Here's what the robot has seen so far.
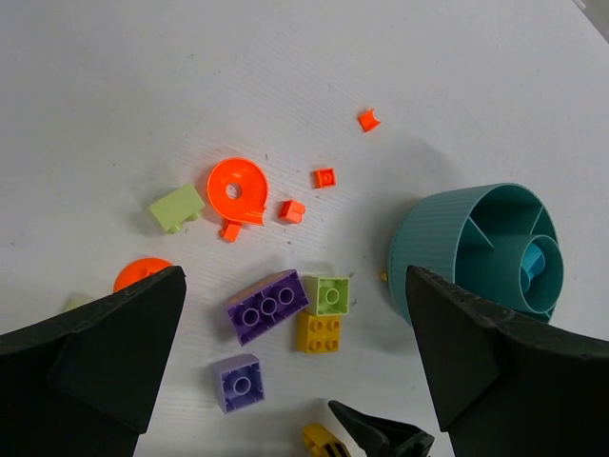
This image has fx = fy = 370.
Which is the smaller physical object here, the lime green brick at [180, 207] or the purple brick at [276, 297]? the lime green brick
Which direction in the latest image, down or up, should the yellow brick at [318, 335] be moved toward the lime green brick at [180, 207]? up
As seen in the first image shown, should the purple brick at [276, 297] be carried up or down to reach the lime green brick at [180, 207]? up
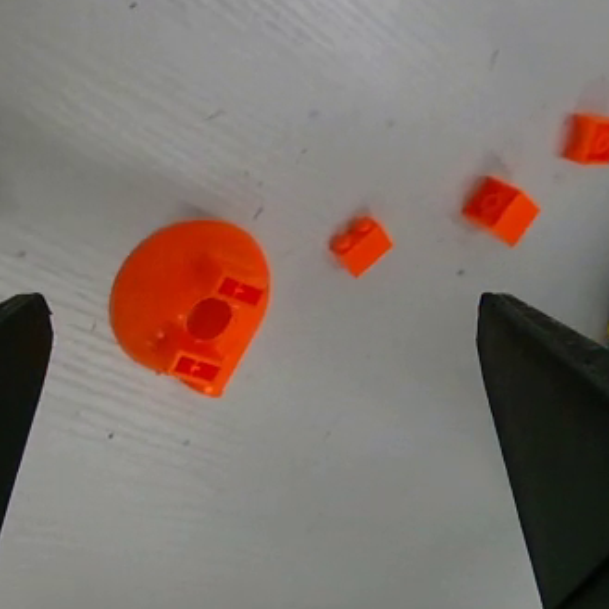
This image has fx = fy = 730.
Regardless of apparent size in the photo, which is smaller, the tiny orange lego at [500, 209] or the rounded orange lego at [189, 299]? the tiny orange lego
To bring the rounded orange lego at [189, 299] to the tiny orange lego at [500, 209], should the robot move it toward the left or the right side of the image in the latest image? right
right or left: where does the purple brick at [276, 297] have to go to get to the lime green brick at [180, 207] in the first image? left
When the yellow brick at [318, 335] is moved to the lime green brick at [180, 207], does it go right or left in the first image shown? left
